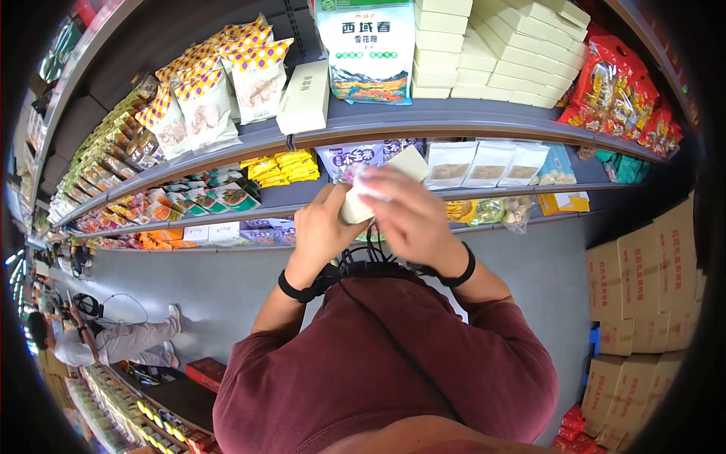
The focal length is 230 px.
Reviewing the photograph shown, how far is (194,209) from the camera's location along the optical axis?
0.935 metres

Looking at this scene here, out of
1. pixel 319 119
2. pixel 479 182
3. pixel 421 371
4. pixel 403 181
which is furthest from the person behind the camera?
pixel 479 182

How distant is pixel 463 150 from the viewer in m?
0.728

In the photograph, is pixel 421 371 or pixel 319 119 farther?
pixel 319 119

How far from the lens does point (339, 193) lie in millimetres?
323

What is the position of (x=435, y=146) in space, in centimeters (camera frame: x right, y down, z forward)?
(25.9, -23.6, 72.3)

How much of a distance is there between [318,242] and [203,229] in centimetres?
129.3

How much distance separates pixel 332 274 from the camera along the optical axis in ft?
1.311

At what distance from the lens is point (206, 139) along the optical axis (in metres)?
0.457

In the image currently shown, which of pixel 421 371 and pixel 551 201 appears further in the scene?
pixel 551 201

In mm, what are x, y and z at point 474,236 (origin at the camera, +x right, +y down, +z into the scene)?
(675, 115, 1236)

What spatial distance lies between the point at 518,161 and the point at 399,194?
0.810 meters

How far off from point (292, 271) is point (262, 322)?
0.125m

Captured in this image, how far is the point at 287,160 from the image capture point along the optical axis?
0.823 meters

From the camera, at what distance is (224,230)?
1.250m

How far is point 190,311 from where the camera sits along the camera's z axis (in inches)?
71.78

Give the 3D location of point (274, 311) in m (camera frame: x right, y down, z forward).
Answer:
(-0.143, 0.160, 0.353)

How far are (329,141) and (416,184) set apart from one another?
32.4 centimetres

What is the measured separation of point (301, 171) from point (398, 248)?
716 mm

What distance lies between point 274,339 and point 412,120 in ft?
1.690

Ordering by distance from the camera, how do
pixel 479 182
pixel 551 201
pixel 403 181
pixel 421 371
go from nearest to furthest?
1. pixel 421 371
2. pixel 403 181
3. pixel 479 182
4. pixel 551 201

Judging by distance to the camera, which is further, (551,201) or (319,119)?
(551,201)

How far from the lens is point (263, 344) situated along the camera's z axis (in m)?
0.301
